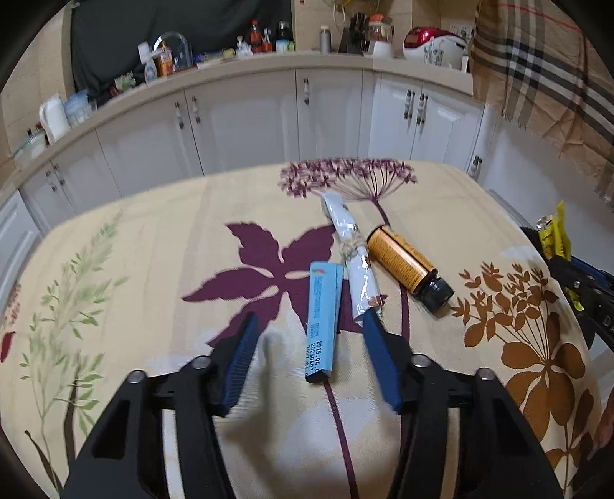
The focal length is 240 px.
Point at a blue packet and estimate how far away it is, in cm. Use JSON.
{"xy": [322, 323], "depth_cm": 12.2}
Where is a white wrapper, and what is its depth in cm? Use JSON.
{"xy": [355, 253], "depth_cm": 15.7}
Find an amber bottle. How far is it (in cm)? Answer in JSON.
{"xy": [407, 263], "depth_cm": 14.2}
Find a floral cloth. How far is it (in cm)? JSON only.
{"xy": [154, 250], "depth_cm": 18.2}
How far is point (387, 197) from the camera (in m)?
0.224
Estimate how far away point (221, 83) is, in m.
0.649
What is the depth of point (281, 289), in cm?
15.4
